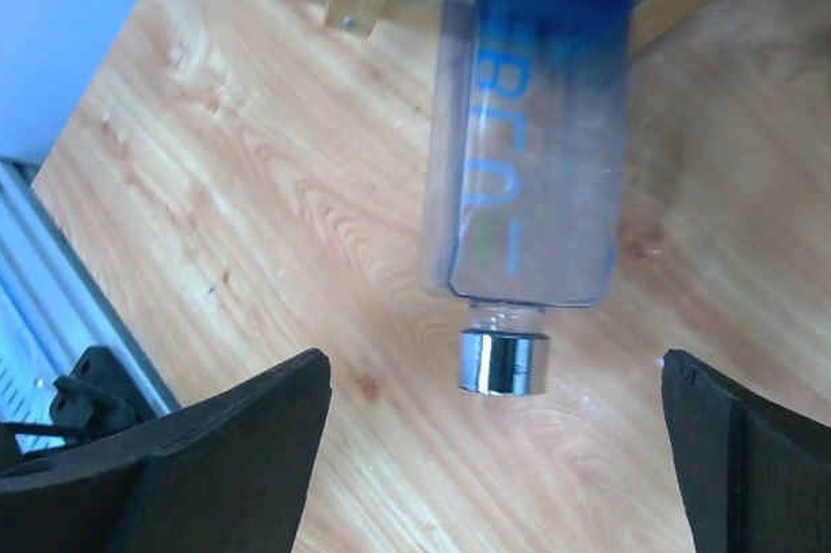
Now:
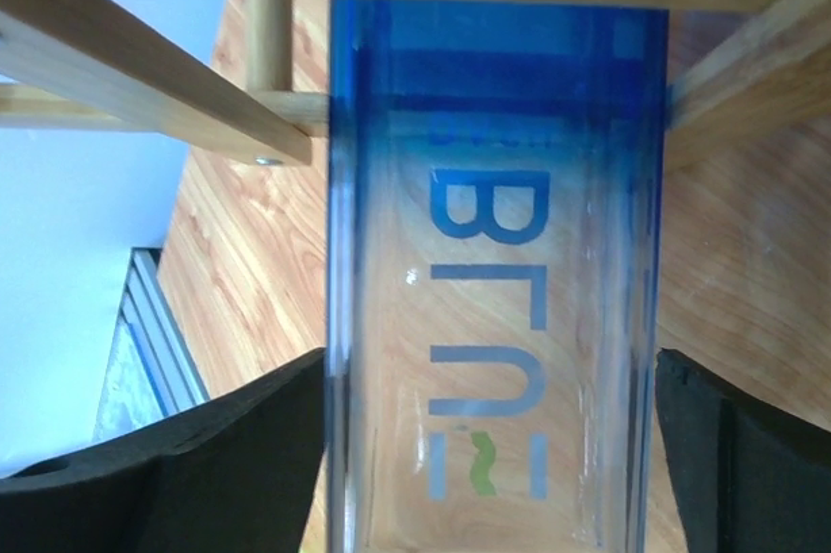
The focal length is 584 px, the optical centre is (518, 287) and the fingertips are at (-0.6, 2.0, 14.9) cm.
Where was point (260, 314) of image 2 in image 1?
[193, 205]
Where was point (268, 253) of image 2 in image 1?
[211, 150]
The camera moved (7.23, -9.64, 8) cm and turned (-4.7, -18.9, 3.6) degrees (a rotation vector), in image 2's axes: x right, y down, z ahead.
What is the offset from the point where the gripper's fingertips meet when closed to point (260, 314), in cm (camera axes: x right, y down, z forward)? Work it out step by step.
Same point in image 1: (193, 205)
Lens distortion: small
Without the rotation = (193, 205) rotated by (4.7, 18.9, -3.6) degrees = (405, 180)
Shift in x = 405 - 260 = 145 px
Pixels from centre = 405 - 518 = -113 px
Depth = (focal length × move right - pixels from centre × move ahead) / shift = (584 × 7.23 - (-113) × 8) / 145 = (4222.32 - (-904)) / 145 = 5126.32 / 145 = 35.4 cm
Right of the camera = (x - centre x) × depth / focal length = (260 - 518) × 35.4 / 584 = -15.6 cm
Down from the camera = (y - centre y) × depth / focal length = (314 - 287) × 35.4 / 584 = 1.6 cm
Offset = (right, down, depth) - fingertips = (-15.6, 1.6, 35.4) - (-0.6, 2.0, 14.9) = (-15.0, -0.4, 20.5) cm
Between the fingers? no
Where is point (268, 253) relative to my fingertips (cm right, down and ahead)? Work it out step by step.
Same point in image 1: (211, 150)
Lens distortion: small
Without the rotation = (211, 150) rotated by (4.7, 18.9, -3.6) degrees = (415, 128)
Shift in x = 415 - 268 = 147 px
Pixels from centre = 415 - 518 = -103 px
Depth = (focal length × move right - pixels from centre × move ahead) / shift = (584 × 7.23 - (-103) × 8) / 147 = (4222.32 - (-824)) / 147 = 5046.32 / 147 = 34.3 cm
Right of the camera = (x - centre x) × depth / focal length = (268 - 518) × 34.3 / 584 = -14.7 cm
Down from the camera = (y - centre y) × depth / focal length = (253 - 287) × 34.3 / 584 = -2.0 cm
Offset = (right, down, depth) - fingertips = (-14.7, -2.0, 34.3) - (-0.6, 2.0, 14.9) = (-14.1, -4.0, 19.4) cm
Between the fingers? no
